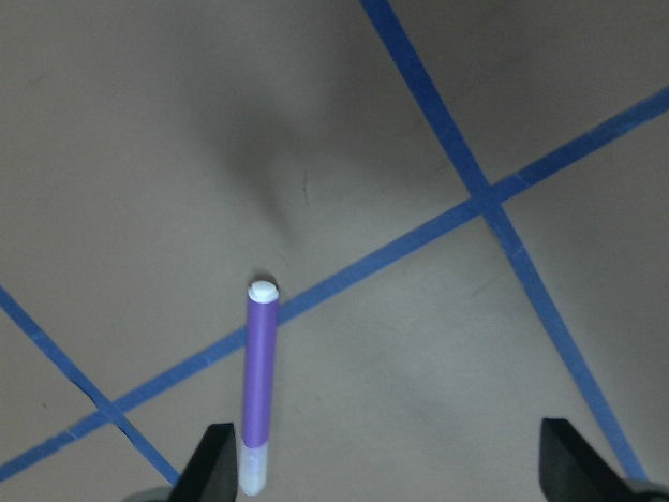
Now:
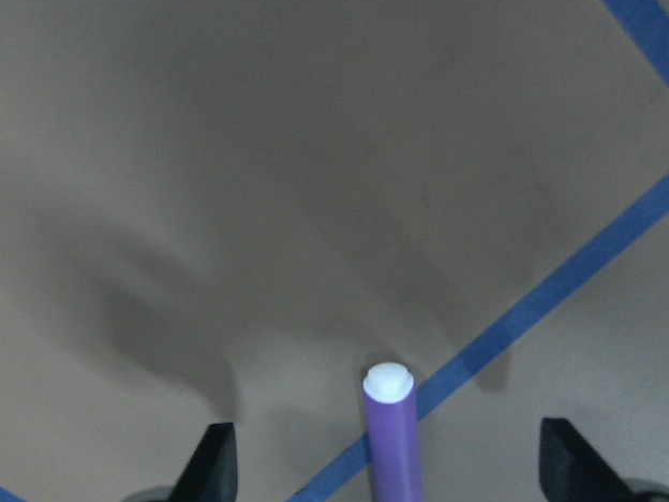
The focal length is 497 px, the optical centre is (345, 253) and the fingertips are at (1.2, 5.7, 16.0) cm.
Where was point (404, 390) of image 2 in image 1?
[270, 297]
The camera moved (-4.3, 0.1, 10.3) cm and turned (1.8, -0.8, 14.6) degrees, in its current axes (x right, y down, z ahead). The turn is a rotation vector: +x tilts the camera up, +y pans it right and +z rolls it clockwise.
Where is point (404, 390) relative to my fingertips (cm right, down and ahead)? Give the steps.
Match in image 1: (270, 297)
Lens distortion: small
Without the rotation = (270, 297) rotated by (-1.8, 0.8, -14.6) degrees = (292, 329)
Disparity in x = 292 - 404 = -112 px
Pixels from centre = 292 - 345 = -53 px
Depth = (focal length · move right - pixels from centre · move ahead) / disparity = (497 · (-4.3) - (-53) · 10.3) / (-112) = (-2137.1 - (-545.9)) / (-112) = -1591.2 / (-112) = 14.2 cm
Right of the camera = (x - centre x) · depth / focal length = (404 - 345) · 14.2 / 497 = 1.7 cm
Down from the camera = (y - centre y) · depth / focal length = (390 - 253) · 14.2 / 497 = 3.9 cm
From the fingertips = (right, down, depth) - fingertips = (1.7, 3.9, 14.2) - (1.2, 5.7, 16.0) = (0.5, -1.8, -1.8) cm
Between the fingers? no
